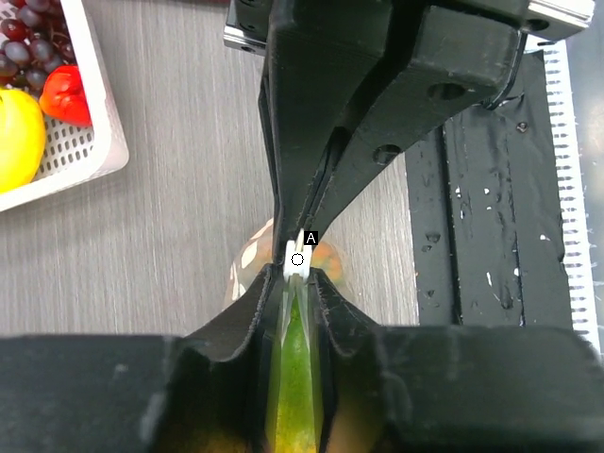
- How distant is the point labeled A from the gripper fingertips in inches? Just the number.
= 0.3
